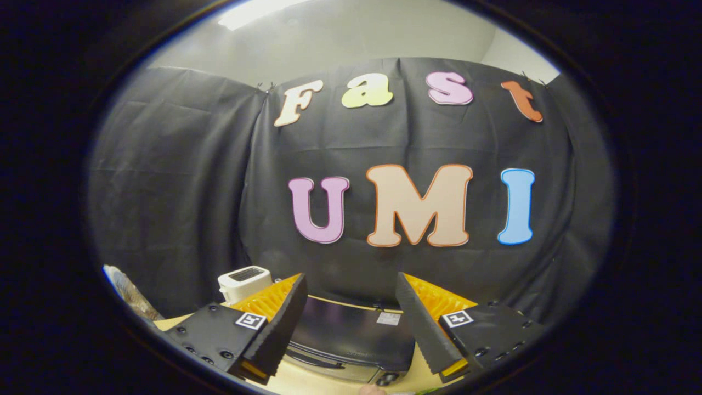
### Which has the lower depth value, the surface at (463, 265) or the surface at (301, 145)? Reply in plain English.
The surface at (463, 265) is the nearer one.

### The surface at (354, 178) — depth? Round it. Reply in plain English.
64 cm, roughly.

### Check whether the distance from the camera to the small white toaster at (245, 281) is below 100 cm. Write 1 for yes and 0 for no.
1

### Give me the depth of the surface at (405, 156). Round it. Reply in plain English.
Looks like 57 cm.

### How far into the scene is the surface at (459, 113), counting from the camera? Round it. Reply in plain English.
It's about 50 cm away.

